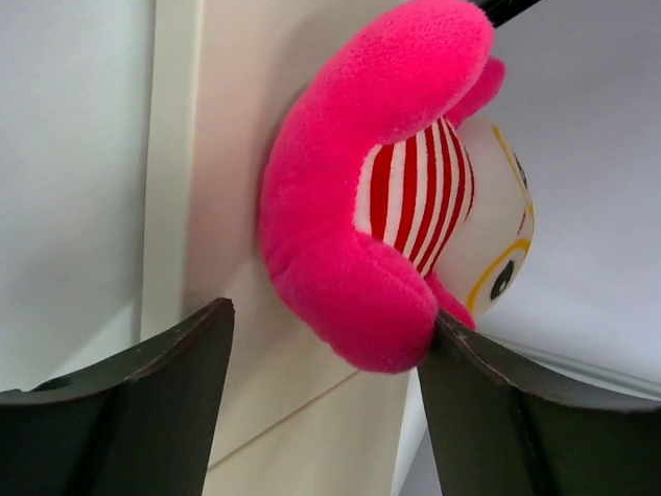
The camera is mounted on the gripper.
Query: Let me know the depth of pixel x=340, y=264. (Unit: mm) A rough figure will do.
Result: about 127 mm
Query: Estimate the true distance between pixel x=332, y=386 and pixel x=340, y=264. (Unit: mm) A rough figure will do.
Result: about 143 mm
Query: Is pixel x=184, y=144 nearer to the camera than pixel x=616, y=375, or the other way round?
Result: pixel x=184, y=144
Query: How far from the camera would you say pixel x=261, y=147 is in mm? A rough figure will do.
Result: about 157 mm
